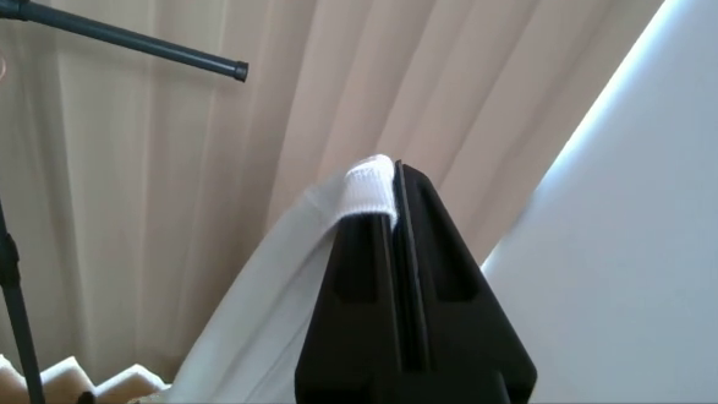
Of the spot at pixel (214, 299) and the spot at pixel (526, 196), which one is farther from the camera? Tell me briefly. The spot at pixel (214, 299), I'd say.
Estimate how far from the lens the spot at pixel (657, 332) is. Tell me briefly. It's 63.0 cm away.
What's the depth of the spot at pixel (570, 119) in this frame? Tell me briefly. Around 72.3 cm.
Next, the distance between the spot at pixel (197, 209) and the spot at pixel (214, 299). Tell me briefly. Around 29.7 cm.
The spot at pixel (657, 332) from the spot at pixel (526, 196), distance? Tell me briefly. Just about 32.5 cm.
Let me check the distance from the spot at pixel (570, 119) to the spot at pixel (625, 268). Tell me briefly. Roughly 28.0 cm.
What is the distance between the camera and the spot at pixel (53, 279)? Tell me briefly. I'd say 93.2 cm.
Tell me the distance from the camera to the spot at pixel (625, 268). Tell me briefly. Around 68.1 cm.
